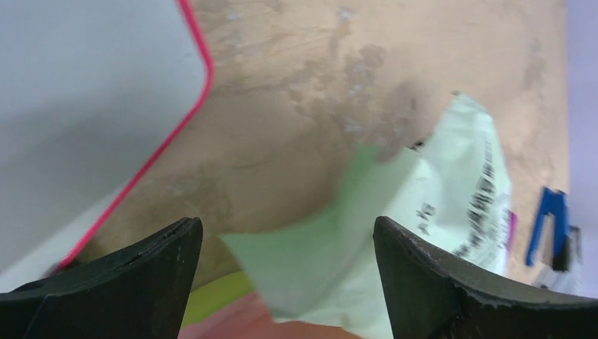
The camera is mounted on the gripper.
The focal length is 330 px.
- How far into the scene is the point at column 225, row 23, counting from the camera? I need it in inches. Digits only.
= 9.4
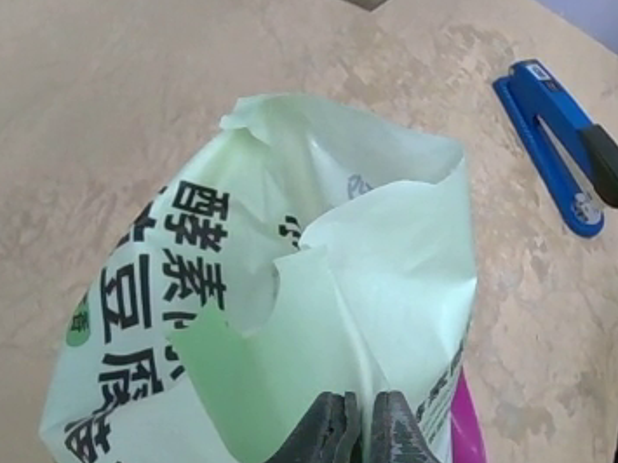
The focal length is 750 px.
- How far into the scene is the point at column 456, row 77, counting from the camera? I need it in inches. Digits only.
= 24.2
